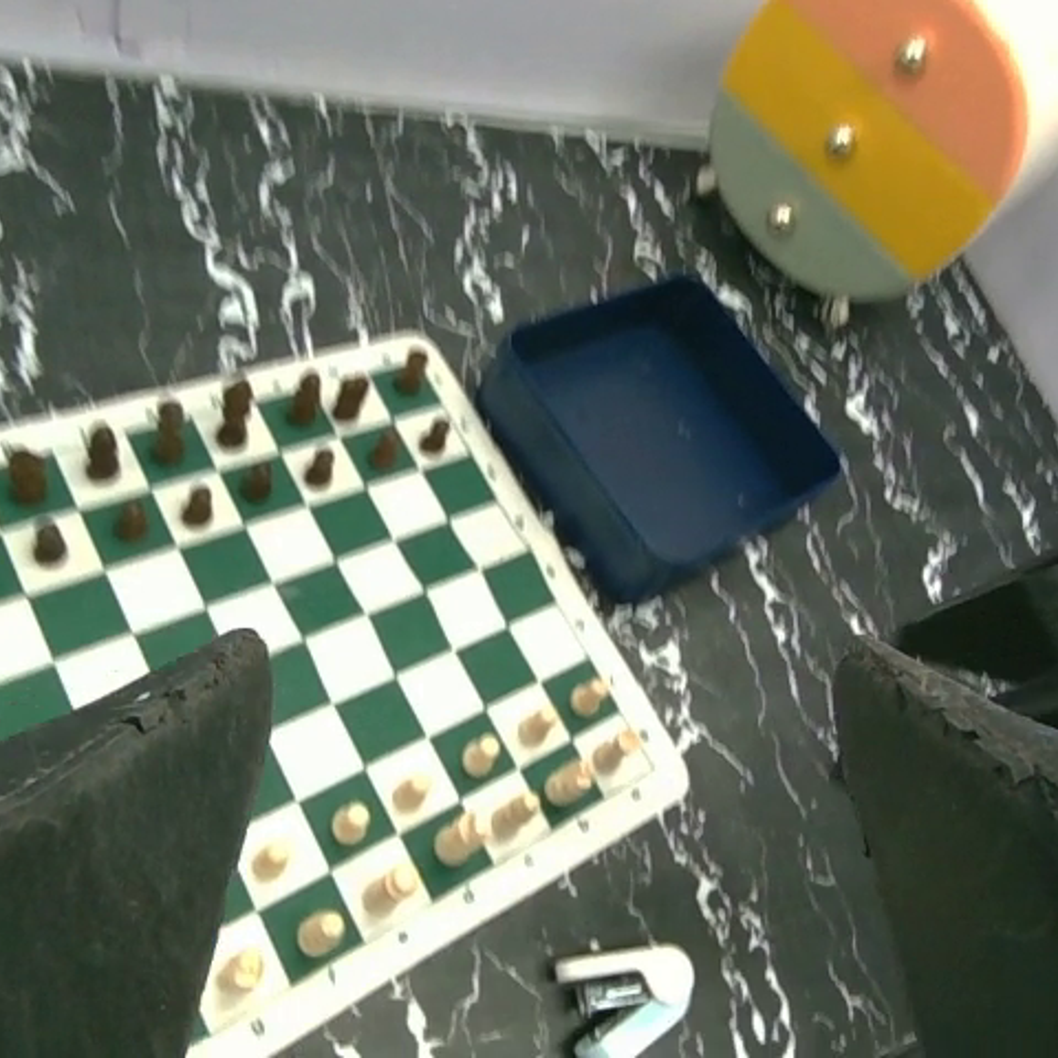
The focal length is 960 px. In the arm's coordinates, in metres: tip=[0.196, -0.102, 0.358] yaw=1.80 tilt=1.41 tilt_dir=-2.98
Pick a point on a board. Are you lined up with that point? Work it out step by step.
Board: at (397, 578)
Where the gripper would land if lowered vertically: (253, 932)
Offset right in the picture ≈ 0.049 m
Offset up in the picture ≈ 0.189 m
Picture right, in the arm's axes = (cos(yaw), sin(yaw)) = (cos(1.80), sin(1.80)) = (-0.227, 0.974)
Picture up, in the arm's axes = (-sin(yaw), cos(yaw)) = (-0.974, -0.227)
Move = offset right · picture right + offset up · picture up = 0.049 · (-0.227, 0.974) + 0.189 · (-0.974, -0.227) = (-0.195, 0.005) m
New position = tip + move = (0.196, -0.102) + (-0.195, 0.005) = (0.001, -0.097) m
Distance to move = √((-0.195)² + 0.005²) = 0.195 m
Lined up (within 0.02 m)? 0.195 ≥ 0.02, so no
